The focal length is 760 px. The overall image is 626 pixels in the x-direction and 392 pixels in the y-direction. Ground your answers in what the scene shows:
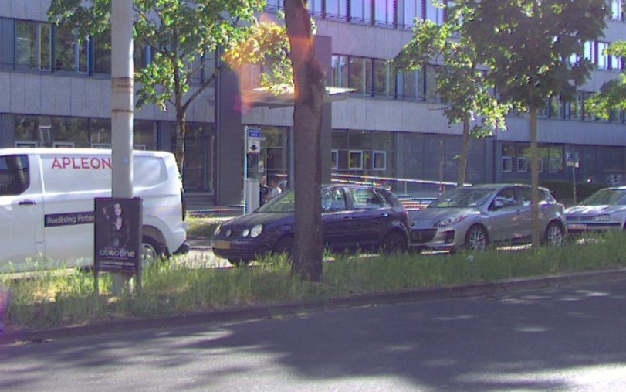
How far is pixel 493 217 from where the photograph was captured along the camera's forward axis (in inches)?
663

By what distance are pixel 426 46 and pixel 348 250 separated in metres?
18.7

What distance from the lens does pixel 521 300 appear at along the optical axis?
429 inches

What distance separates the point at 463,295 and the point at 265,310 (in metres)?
3.31

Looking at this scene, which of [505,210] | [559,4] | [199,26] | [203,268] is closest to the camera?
[203,268]

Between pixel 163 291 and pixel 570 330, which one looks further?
pixel 163 291

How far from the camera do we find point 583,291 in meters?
11.8

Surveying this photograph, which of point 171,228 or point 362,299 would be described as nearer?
point 362,299

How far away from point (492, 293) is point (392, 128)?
32617mm

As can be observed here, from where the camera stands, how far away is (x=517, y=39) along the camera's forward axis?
47.3 feet

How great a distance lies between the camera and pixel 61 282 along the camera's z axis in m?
8.42

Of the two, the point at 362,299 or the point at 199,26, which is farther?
the point at 199,26

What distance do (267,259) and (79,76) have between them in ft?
73.2

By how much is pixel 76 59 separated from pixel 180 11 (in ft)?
34.6

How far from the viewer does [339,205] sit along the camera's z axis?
14024 mm

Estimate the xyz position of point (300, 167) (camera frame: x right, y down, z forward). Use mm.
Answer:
(-199, -389, 10869)

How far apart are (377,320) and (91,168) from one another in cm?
476

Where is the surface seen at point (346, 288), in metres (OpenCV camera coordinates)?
(0.42, 1.19, 10.60)

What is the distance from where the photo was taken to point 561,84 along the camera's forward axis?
15.1 meters

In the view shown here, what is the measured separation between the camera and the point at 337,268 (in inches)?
463

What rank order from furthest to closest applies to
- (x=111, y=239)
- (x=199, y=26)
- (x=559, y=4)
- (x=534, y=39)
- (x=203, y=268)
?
(x=199, y=26) > (x=534, y=39) > (x=559, y=4) > (x=203, y=268) > (x=111, y=239)

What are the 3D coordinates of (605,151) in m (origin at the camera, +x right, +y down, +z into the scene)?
(21.75, -3.30, 63.93)

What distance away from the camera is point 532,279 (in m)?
13.1
